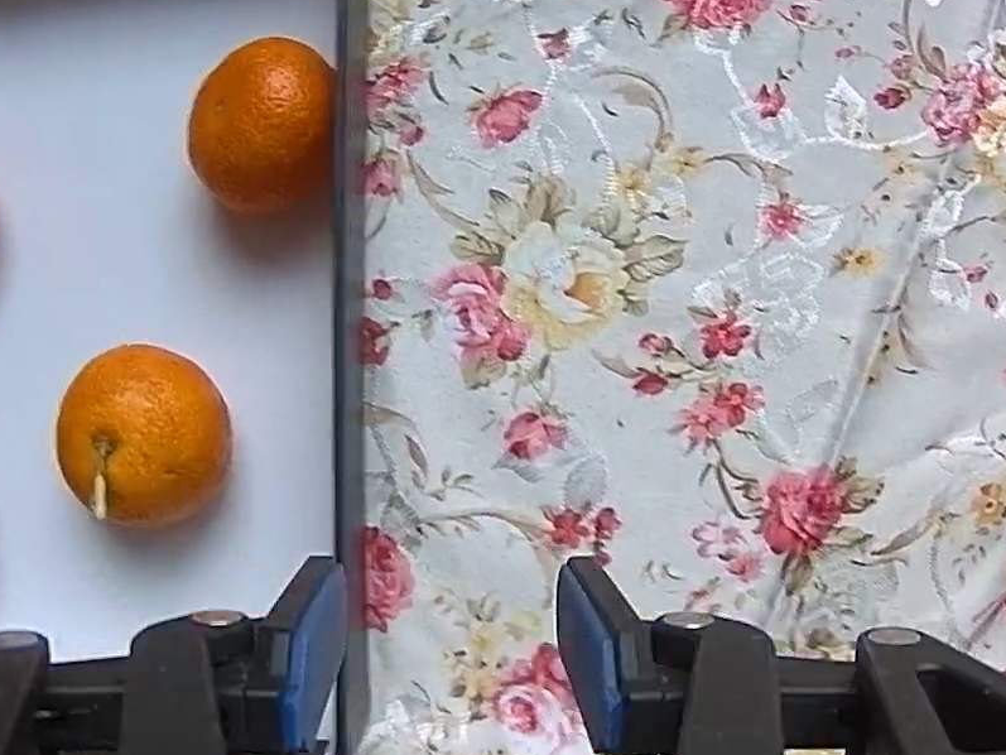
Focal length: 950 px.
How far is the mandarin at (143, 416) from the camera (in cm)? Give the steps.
Physical size ≈ 4.0 cm
Edges: (143, 344), (143, 525)
Size in pixels = 525 − 344 = 181 px
Distance = focal length × physical size ÷ size in pixels = 950 × 4.0 ÷ 181 = 21.0 cm
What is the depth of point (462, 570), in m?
0.217
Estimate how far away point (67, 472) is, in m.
0.197
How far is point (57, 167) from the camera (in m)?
0.233
